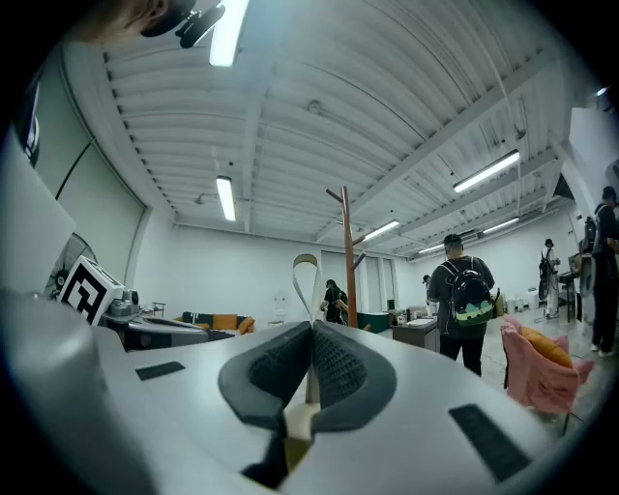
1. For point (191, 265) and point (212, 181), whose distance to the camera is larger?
Point (191, 265)
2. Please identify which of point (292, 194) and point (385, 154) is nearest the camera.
Point (385, 154)
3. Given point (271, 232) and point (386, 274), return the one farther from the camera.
Point (386, 274)
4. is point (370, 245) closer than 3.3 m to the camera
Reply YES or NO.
NO
